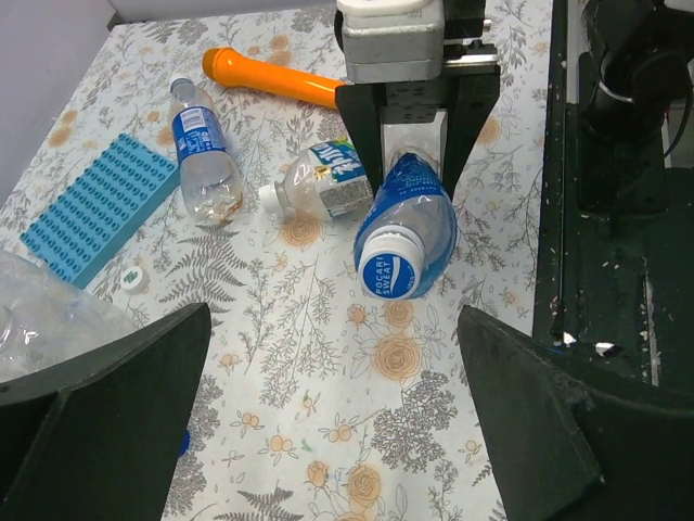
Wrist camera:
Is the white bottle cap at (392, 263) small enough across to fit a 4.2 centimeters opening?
Yes.
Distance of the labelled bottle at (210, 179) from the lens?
45.1 centimeters.
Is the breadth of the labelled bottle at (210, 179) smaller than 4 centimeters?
No.
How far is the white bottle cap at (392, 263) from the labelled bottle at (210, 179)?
31.3 centimeters.
